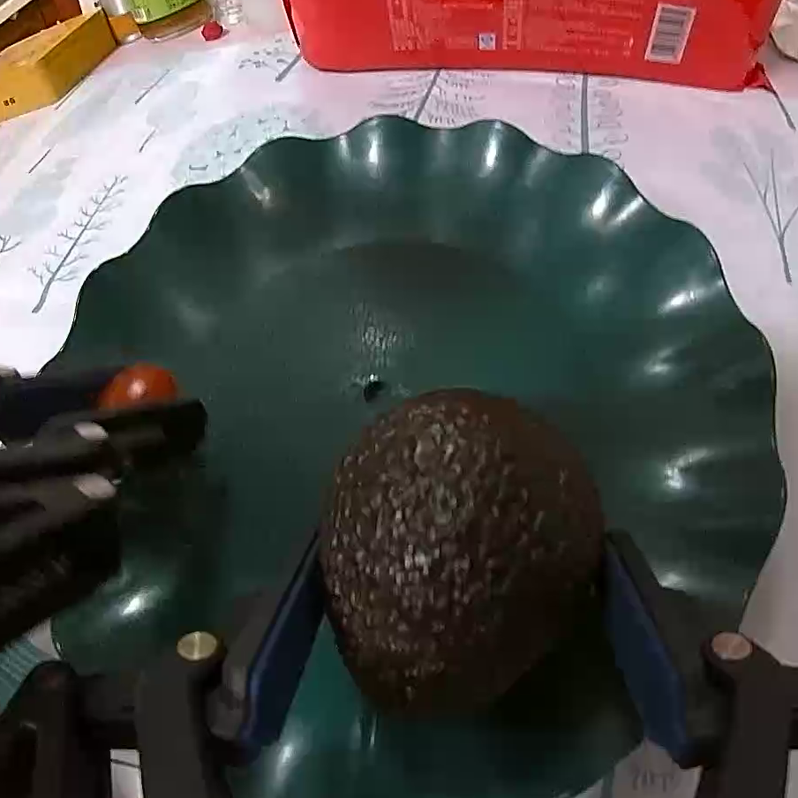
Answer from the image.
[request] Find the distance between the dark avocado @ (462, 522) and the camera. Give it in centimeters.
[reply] Approx. 8.8 cm
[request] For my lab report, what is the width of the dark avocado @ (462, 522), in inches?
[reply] Approx. 2.0 in
